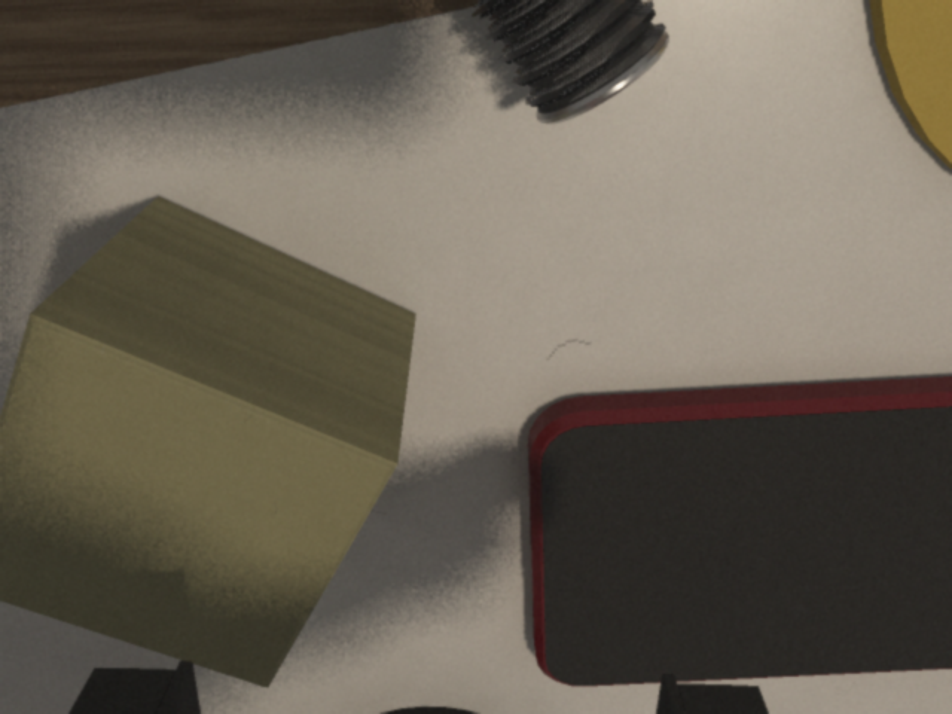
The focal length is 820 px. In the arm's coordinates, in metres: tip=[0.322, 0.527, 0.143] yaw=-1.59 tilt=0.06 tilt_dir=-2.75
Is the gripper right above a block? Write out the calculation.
Block: at (197, 442)
Where the gripper would land: (441, 408)
Error right in the image ≈ -0.028 m
Error up in the image ≈ 0.022 m (as if seen from straight overhead; perspective puts the point's pixel below the landing spot)
Image right, in the arm's axes = (cos(yaw), sin(yaw)) = (cos(-1.59), sin(-1.59)) = (-0.019, -1.000)
Image up, in the arm's axes = (-sin(yaw), cos(yaw)) = (1.000, -0.019)
Move = error right * image right + error up * image up = -0.028 * (-0.019, -1.000) + 0.022 * (1.000, -0.019) = (0.023, 0.028) m
New position = tip + move = (0.322, 0.527) + (0.023, 0.028) = (0.345, 0.555) m
Distance to move = sqrt(0.023^2 + 0.028^2) = 0.036 m
Lined up (within 0.02 m)? 0.036 >= 0.02, so no
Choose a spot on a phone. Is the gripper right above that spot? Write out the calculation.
Phone: at (743, 533)
Where the gripper would land: (441, 408)
Error right in the image ≈ 0.056 m
Error up in the image ≈ -0.021 m
Image right, in the arm's axes = (cos(yaw), sin(yaw)) = (cos(-1.59), sin(-1.59)) = (-0.019, -1.000)
Image up, in the arm's axes = (-sin(yaw), cos(yaw)) = (1.000, -0.019)
Move = error right * image right + error up * image up = 0.056 * (-0.019, -1.000) + (-0.021) * (1.000, -0.019) = (-0.022, -0.056) m
New position = tip + move = (0.322, 0.527) + (-0.022, -0.056) = (0.300, 0.471) m
Distance to move = sqrt((-0.022)^2 + (-0.056)^2) = 0.060 m
Lined up (within 0.02 m)? 0.060 >= 0.02, so no
